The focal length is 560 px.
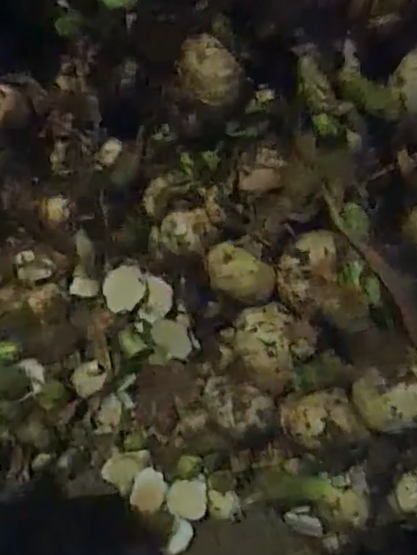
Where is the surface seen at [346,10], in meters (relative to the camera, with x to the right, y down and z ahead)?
(0.079, -0.154, 0.315)

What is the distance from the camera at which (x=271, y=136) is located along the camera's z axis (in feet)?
1.158

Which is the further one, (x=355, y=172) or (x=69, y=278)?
(x=69, y=278)

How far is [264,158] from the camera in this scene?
35.6 centimetres

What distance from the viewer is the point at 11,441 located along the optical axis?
443 millimetres

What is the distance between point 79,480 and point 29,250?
196mm

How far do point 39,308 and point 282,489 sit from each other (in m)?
0.245

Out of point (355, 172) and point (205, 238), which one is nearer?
point (355, 172)

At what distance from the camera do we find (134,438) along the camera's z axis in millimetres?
445

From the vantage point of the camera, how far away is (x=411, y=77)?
11.63 inches

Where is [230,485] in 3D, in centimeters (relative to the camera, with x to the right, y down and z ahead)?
(1.7, 16.0, 43.7)

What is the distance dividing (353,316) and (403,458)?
5.13 inches

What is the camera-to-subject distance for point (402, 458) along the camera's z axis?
397 millimetres

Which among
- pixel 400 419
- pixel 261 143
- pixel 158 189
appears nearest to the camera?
pixel 400 419

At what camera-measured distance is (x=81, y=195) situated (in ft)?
1.569

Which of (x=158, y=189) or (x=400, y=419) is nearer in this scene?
(x=400, y=419)

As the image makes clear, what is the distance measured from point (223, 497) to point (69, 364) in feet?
0.528

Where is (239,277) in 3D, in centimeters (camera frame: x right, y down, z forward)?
(2.0, 0.0, 35.6)

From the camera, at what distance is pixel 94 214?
1.577 feet

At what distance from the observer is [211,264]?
1.199ft

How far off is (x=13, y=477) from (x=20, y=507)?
22mm

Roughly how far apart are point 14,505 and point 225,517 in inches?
6.22

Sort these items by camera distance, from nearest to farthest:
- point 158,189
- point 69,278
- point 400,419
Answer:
1. point 400,419
2. point 158,189
3. point 69,278
